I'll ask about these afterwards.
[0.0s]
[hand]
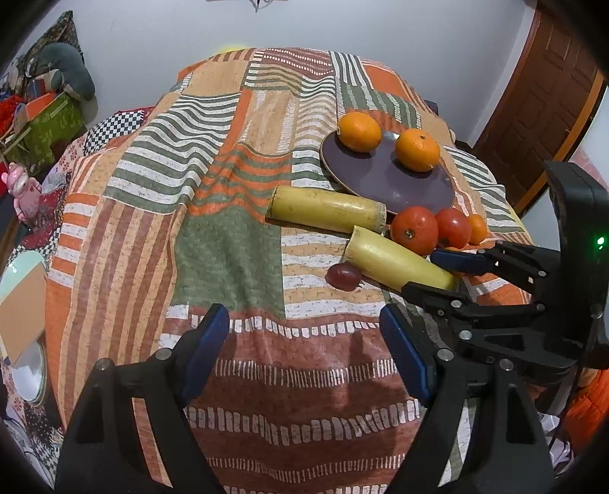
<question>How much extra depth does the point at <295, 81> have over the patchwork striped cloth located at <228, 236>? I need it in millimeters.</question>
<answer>214</answer>
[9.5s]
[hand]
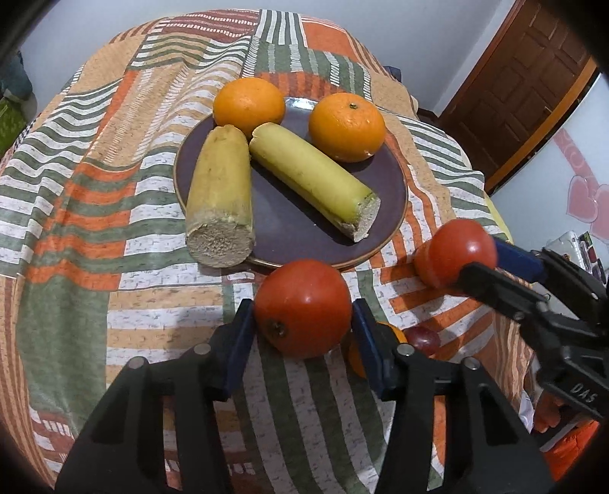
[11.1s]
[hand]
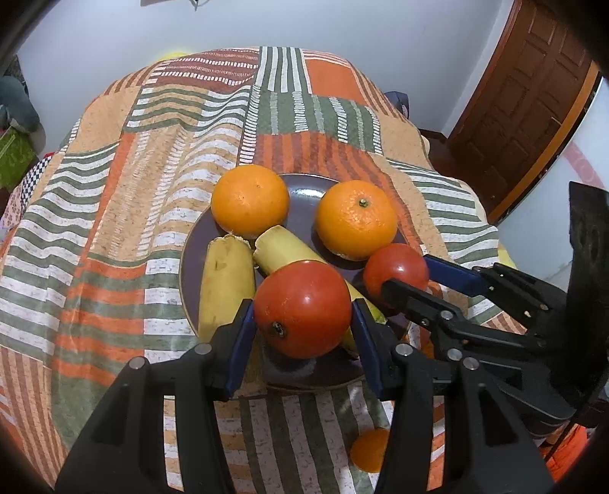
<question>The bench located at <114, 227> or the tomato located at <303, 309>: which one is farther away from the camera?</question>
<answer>bench</answer>
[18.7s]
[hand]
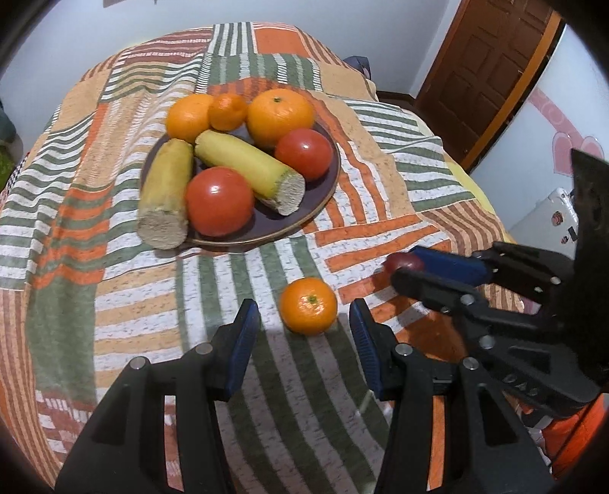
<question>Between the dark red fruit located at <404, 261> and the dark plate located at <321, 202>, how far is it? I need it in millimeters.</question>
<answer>83</answer>
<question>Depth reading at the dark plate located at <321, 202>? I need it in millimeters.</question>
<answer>185</answer>
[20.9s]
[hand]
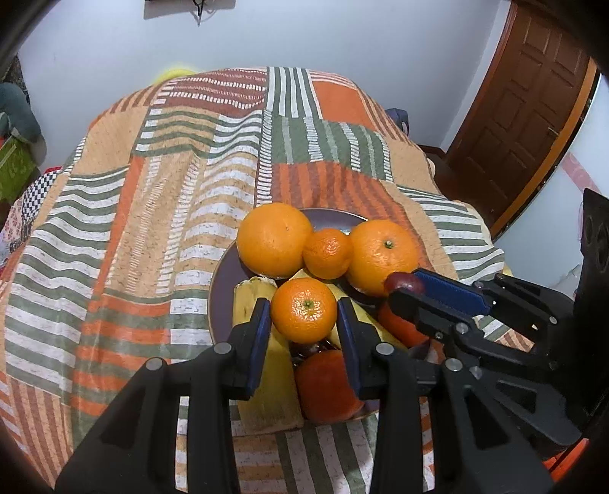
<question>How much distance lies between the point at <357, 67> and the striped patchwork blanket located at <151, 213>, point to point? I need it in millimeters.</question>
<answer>1372</answer>
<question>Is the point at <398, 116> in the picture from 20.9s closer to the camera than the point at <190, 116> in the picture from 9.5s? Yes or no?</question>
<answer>No</answer>
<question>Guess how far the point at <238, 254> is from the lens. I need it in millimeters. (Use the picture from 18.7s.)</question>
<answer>167</answer>
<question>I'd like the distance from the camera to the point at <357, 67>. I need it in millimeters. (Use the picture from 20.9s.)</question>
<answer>1039</answer>
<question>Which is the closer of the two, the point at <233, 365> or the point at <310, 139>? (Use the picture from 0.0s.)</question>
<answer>point at <233, 365></answer>
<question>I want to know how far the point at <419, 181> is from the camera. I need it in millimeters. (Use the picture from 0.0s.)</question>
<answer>298</answer>
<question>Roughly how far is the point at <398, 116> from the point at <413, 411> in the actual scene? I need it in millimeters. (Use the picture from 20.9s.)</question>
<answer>1470</answer>
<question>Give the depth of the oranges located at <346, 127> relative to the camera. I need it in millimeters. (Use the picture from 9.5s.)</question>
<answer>166</answer>
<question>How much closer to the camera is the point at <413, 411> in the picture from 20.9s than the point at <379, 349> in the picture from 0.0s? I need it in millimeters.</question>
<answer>104</answer>
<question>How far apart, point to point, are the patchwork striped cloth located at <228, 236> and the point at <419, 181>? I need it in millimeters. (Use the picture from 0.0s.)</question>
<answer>265</answer>
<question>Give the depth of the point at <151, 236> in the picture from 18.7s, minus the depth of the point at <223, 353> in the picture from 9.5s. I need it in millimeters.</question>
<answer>54</answer>
